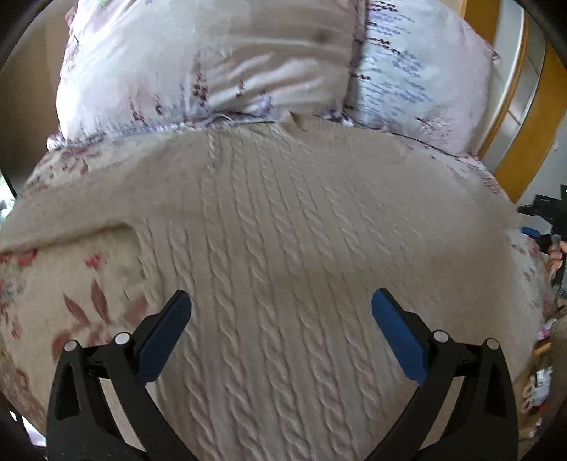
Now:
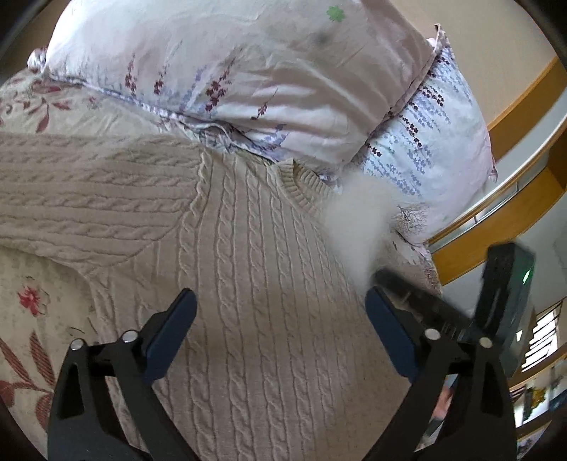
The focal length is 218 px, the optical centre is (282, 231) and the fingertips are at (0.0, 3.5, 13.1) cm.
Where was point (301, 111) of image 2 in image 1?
[272, 72]
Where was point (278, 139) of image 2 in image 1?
[267, 101]
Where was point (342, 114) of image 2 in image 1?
[307, 58]
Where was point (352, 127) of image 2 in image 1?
[323, 64]
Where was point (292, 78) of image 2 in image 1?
[248, 53]
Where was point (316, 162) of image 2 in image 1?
[310, 106]
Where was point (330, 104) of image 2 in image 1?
[292, 56]
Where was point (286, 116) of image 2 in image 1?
[262, 81]
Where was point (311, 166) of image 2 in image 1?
[308, 110]
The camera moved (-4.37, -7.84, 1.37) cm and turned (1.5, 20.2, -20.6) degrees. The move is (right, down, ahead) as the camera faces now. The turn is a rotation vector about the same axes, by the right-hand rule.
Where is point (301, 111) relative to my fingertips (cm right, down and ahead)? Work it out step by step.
Same point in image 1: (272, 72)
Lens distortion: too large to triangulate
Depth by eye ~ 22.7 cm
Right of the camera ~ 2.2 cm
Down from the camera ~ -14.1 cm
From the fingertips = (right, down, depth) - fingertips = (2.2, -14.1, 22.7) - (0.0, 3.5, 13.1) = (2.2, -17.6, 9.6) cm
Would closing now pinch that exact spot? no
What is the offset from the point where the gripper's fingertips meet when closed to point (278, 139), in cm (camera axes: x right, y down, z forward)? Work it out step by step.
Same point in image 1: (267, 101)
Lens distortion: too large to triangulate
Depth by eye ~ 24.8 cm
Right of the camera ~ -0.4 cm
Down from the camera ~ -11.1 cm
From the fingertips = (right, down, depth) - fingertips = (-0.4, -11.1, 24.8) - (0.0, 3.5, 13.1) = (-0.4, -14.6, 11.7) cm
Would closing now pinch that exact spot? no
